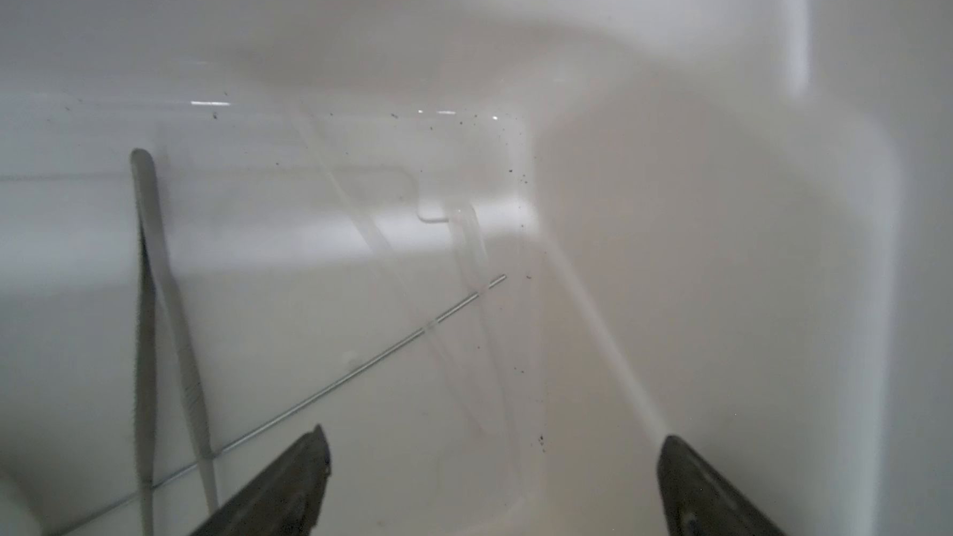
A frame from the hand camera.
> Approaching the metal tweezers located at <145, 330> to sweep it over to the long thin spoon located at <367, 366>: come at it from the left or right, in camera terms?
Left
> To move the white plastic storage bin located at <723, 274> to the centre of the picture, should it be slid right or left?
Left
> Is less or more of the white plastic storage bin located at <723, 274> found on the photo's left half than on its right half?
Less
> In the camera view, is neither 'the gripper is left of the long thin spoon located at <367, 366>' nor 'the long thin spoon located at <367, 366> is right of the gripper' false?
No
